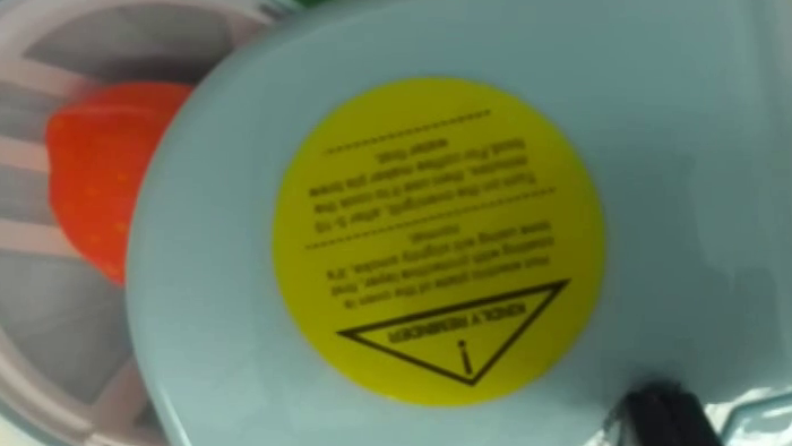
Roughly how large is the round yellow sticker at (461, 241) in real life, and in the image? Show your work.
True span: about 6.4 cm
Endpoints: (274, 241), (603, 241)
Apparent span = 603 - 274 = 329 px
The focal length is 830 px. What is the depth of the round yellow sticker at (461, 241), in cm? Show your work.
Distance = focal length * true span / apparent span = 830 * 6.4 / 329 = 16.1 cm
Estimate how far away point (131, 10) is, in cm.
17.2
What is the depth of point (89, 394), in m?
0.200
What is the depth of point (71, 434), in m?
0.195
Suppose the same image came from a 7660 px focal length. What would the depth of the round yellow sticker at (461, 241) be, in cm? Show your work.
Distance = focal length * true span / apparent span = 7660 * 6.4 / 329 = 149.0 cm
